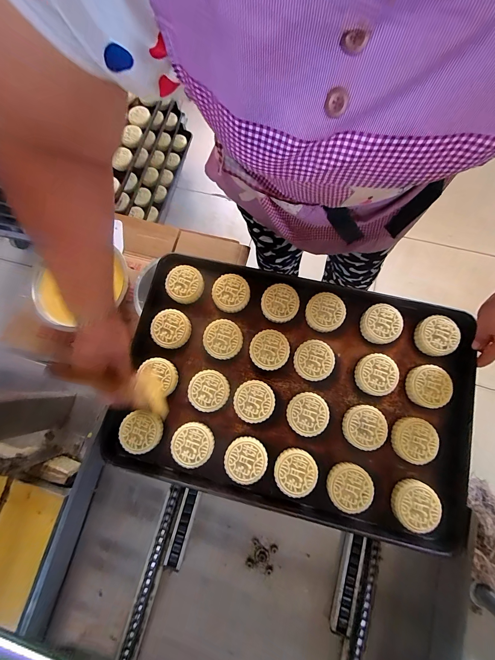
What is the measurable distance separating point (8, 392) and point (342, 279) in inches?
35.65

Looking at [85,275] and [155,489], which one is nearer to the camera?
[85,275]

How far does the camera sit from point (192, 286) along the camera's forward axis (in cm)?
53.5

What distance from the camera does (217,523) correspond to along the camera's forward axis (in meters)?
0.503

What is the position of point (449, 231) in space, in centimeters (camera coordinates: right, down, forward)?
(97.5, -47.6, 135.8)

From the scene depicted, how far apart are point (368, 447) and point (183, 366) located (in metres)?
0.349

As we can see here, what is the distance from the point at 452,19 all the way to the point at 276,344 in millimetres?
407

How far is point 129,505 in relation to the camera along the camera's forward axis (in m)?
0.506

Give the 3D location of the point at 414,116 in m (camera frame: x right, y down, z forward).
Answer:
(0.113, -0.144, 0.190)

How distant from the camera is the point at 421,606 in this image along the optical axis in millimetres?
465

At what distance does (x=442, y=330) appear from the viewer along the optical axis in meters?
0.496

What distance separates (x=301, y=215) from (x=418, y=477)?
47.6 cm

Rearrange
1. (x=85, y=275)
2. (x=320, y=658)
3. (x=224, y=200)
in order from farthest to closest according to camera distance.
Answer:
1. (x=224, y=200)
2. (x=320, y=658)
3. (x=85, y=275)

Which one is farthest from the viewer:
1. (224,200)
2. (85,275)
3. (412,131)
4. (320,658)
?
(224,200)

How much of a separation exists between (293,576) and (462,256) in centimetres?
136.5

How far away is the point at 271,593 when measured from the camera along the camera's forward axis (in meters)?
0.471

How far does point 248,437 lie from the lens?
1.592 ft

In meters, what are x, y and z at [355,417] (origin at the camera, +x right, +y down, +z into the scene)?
(0.182, 0.148, 0.475)

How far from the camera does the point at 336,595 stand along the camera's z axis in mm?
453

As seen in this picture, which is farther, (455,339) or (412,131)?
(455,339)

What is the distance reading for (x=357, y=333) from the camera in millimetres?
527

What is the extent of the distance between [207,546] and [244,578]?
0.264ft

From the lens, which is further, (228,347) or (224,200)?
(224,200)
